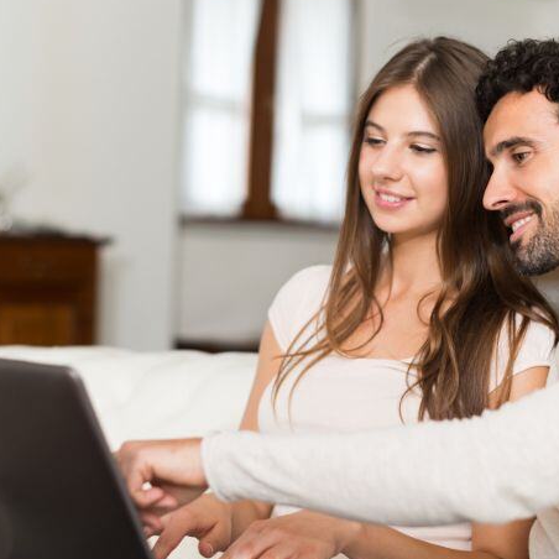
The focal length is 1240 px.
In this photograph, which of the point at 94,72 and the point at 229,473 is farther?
the point at 94,72

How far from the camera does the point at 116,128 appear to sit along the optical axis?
572cm

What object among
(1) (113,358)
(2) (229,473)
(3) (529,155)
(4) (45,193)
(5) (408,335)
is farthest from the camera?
(4) (45,193)

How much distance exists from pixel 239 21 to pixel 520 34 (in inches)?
70.9

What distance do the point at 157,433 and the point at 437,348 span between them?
1.97 ft

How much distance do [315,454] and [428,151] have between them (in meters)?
0.78

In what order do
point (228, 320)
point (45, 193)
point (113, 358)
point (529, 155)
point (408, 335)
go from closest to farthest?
point (529, 155), point (408, 335), point (113, 358), point (45, 193), point (228, 320)

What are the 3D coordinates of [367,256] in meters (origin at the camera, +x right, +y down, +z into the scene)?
(0.14, -0.03, 1.90)

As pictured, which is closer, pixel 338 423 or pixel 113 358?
pixel 338 423

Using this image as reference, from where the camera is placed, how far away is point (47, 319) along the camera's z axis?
503 cm

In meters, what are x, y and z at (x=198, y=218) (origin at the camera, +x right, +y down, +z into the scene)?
(-0.41, -0.31, 6.35)

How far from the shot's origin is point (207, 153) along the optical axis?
639 cm

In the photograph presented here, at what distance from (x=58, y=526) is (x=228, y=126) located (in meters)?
5.44

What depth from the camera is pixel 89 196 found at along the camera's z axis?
568cm

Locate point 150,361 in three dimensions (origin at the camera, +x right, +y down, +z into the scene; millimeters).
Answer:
(-232, 148, 2232)

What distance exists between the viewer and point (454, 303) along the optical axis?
170 cm

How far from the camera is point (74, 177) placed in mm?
5627

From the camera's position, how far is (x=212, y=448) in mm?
1131

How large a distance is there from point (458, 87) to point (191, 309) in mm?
4745

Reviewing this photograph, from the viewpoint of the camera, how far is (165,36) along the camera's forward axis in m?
5.82

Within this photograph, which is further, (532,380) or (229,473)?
(532,380)

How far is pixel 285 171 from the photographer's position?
6634 mm

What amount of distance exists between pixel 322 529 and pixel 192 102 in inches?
201
